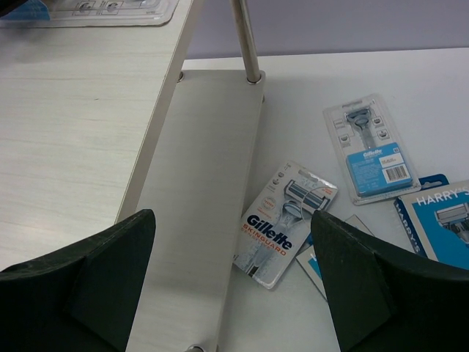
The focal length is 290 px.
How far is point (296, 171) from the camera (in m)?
0.50
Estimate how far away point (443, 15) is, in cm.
49.8
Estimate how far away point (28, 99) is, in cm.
21.9
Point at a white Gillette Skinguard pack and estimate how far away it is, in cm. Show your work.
Location: (275, 226)
Endpoints: (245, 271), (311, 172)
Span in pixels = √((311 - 245)² + (271 - 172)²) = 119 px
Physical span ≈ 19.8 cm
Depth = focal length · physical span / span in pixels = 290 · 19.8 / 119 = 48.3 cm
